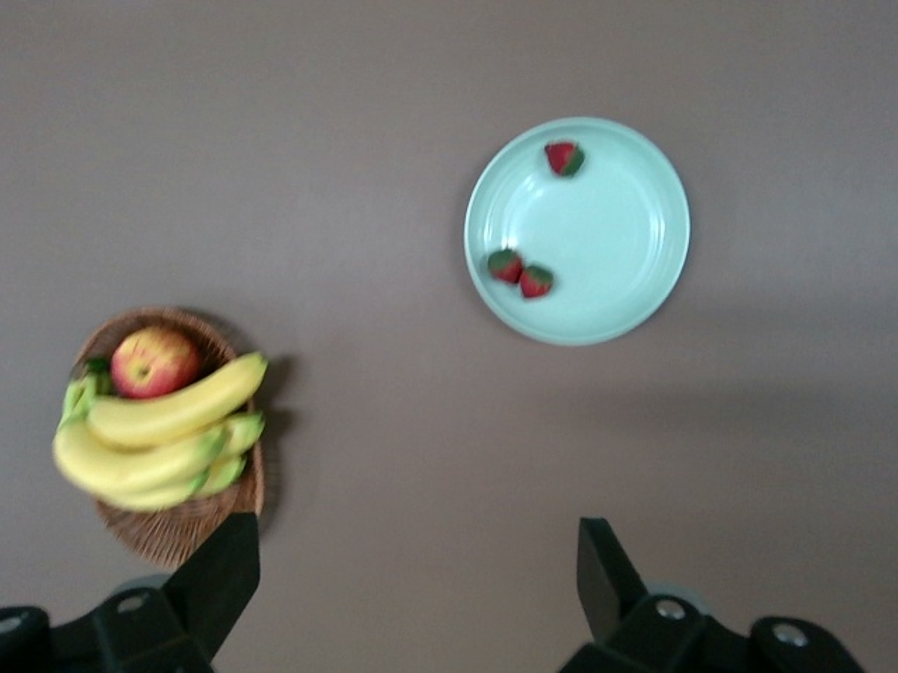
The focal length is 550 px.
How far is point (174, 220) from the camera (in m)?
0.563
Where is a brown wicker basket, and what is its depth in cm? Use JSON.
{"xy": [166, 536], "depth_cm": 59.0}
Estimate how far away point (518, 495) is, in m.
0.550
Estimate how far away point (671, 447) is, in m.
0.524
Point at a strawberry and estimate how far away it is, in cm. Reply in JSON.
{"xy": [566, 157], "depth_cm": 47.6}
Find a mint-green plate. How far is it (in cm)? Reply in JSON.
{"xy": [606, 227], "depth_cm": 50.3}
